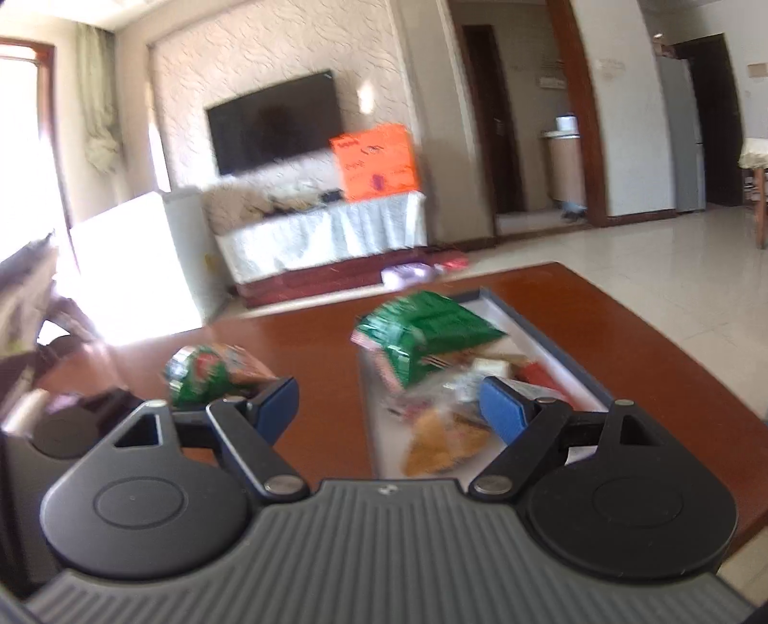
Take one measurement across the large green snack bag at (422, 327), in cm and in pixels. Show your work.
Real size ≈ 8.0 cm
Edges: (405, 297), (444, 365)
Size in the image = √((444 − 405)² + (365 − 297)²) = 78 px
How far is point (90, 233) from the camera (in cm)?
167.3
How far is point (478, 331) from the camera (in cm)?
34.1
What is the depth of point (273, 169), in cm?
225.0
